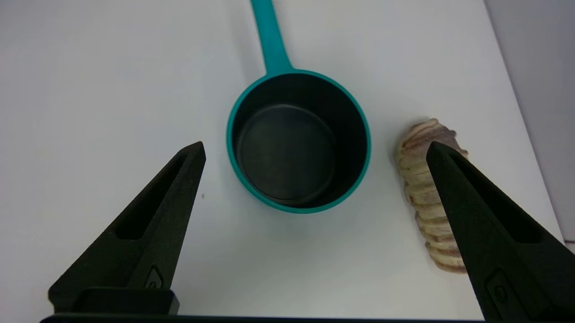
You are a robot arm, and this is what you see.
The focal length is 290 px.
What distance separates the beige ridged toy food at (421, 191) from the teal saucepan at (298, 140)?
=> roughly 5.1 inches
